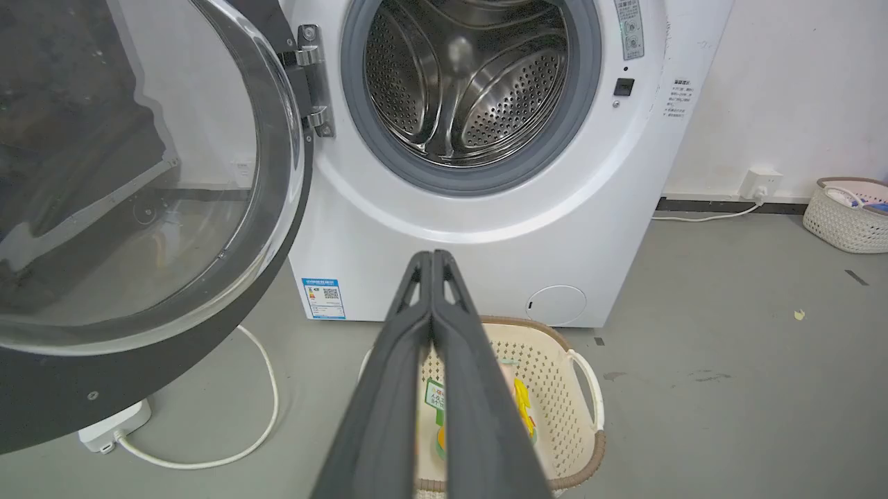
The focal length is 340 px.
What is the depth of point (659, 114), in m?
0.440
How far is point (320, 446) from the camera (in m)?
0.521
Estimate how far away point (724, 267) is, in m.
0.890
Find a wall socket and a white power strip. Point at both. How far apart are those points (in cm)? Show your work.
Wall socket: pixel (763, 179), depth ≈ 101.6 cm
White power strip: pixel (97, 435), depth ≈ 49.9 cm
Difference across the image ≈ 163.5 cm
Depth difference = 101.6 - 49.9 = 51.7 cm
Distance = √(difference across the image² + depth difference²) = √(163.5² + 51.7²) = 171.5 cm
